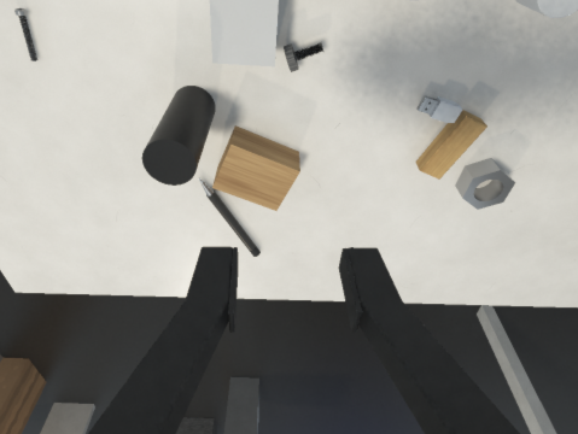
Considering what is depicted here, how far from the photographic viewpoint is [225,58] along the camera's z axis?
25.2 centimetres

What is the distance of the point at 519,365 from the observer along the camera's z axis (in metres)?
1.430

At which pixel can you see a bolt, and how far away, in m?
[299,54], 0.280 m

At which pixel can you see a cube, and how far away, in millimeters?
[244, 23], 239 millimeters

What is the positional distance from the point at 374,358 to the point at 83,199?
1797 mm

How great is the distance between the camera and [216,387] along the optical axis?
2115 millimetres

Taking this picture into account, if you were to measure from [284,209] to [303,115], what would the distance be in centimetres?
10.5

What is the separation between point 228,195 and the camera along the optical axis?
1.246ft

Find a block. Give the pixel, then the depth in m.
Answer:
(257, 169), 0.321 m

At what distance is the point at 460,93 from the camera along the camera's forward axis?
315 millimetres

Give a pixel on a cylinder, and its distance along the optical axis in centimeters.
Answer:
(180, 136), 24.5 centimeters

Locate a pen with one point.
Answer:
(231,220)

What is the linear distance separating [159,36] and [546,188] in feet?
1.216

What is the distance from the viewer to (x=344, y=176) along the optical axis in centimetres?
36.7

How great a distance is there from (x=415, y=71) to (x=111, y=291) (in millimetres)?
422

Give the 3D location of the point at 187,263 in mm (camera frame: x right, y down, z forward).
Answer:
(-120, 54, 444)

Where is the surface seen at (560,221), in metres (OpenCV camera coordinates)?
(0.274, 0.004, 0.406)

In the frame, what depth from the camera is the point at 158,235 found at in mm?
415

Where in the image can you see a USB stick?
(439, 109)

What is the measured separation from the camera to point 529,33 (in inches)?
11.28
